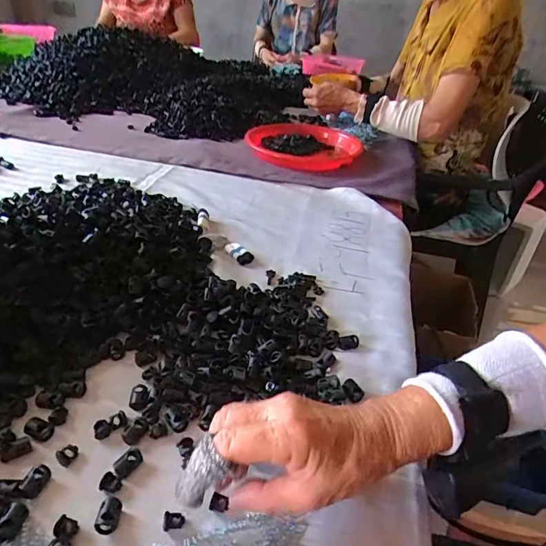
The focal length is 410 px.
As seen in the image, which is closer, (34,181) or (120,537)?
(120,537)

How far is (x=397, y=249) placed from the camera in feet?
1.860

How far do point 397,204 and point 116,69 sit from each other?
0.823m

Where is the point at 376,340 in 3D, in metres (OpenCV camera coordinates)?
(0.106, 0.069, 0.421)

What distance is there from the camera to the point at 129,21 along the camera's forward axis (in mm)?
1619

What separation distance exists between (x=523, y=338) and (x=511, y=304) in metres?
1.049

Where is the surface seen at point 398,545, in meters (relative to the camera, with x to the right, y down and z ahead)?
(0.084, 0.184, 0.277)

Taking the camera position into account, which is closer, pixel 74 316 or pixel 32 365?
pixel 32 365

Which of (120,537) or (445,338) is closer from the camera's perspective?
(120,537)

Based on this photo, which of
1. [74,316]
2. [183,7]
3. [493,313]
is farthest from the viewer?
[183,7]

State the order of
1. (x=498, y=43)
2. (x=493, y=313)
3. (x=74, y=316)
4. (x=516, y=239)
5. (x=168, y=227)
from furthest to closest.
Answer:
(x=493, y=313) > (x=516, y=239) > (x=498, y=43) > (x=168, y=227) > (x=74, y=316)

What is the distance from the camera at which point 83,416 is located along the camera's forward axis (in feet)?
1.108

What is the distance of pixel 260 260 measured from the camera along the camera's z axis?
53.8 cm

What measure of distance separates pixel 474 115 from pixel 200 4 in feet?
4.863

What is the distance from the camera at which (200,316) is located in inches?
16.65

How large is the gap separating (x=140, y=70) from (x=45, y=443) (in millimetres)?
1004

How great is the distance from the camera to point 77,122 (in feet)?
3.043

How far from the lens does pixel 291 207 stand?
2.168 feet

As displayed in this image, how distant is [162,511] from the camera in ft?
0.926

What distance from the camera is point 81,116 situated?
0.970 metres

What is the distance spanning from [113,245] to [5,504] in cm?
24.8

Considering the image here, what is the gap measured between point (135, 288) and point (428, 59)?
59.8cm

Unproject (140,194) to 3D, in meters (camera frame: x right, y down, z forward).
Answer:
(-0.206, -0.123, 0.640)
